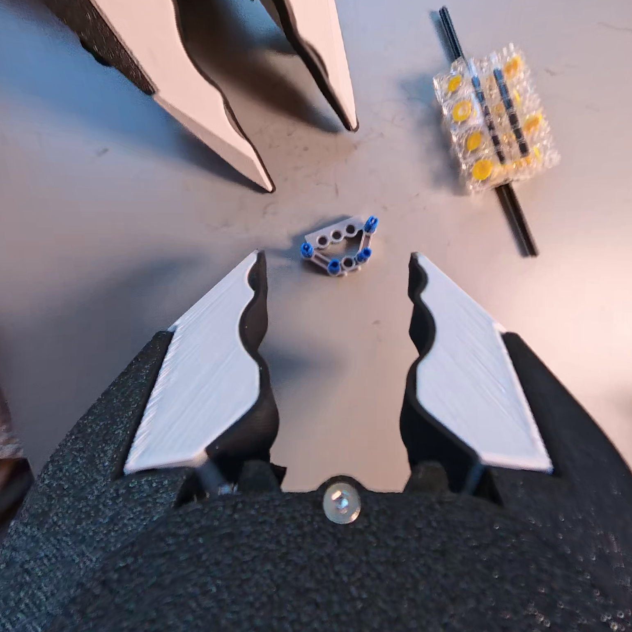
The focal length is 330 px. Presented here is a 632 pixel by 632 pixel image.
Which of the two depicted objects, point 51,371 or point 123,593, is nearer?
point 123,593

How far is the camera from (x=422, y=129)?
177mm

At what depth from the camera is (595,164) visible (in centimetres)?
17.3

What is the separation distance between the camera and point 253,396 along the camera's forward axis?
7.6 cm

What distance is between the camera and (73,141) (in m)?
0.184

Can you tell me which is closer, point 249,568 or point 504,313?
point 249,568

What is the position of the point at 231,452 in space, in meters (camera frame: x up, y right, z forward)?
(-0.026, -0.016, 0.069)

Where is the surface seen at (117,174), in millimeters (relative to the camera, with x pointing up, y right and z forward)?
(78, -106, 184)

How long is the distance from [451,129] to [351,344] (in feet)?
0.417

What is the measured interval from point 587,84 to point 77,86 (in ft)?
0.952

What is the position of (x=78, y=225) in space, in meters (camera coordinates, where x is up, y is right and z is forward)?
(0.050, -0.126, 0.185)

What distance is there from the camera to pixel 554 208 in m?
0.175

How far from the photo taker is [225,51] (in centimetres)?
18.0

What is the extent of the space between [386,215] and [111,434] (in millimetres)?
157

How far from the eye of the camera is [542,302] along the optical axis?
17.7 cm

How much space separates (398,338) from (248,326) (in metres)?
0.105

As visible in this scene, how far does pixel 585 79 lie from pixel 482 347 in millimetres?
207

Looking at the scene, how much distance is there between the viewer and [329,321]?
182mm

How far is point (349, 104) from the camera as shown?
0.516 ft

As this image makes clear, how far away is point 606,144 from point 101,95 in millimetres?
288

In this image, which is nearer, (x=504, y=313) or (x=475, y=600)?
(x=475, y=600)
